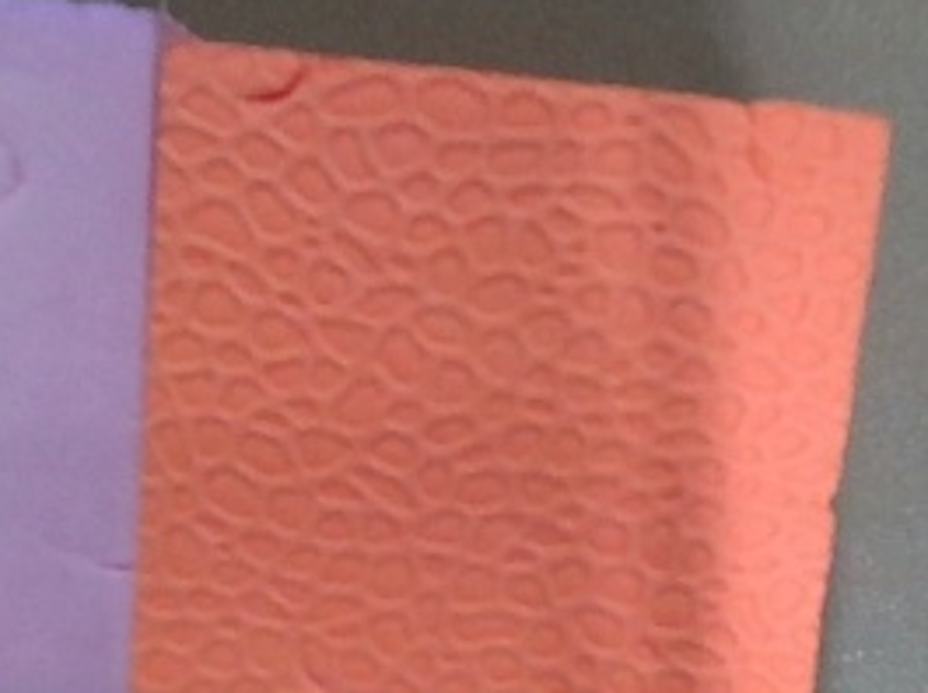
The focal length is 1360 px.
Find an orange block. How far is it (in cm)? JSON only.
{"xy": [502, 344], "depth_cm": 11.1}
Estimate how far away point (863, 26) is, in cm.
16.4
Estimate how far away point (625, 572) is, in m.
0.113
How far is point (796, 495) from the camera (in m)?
0.111
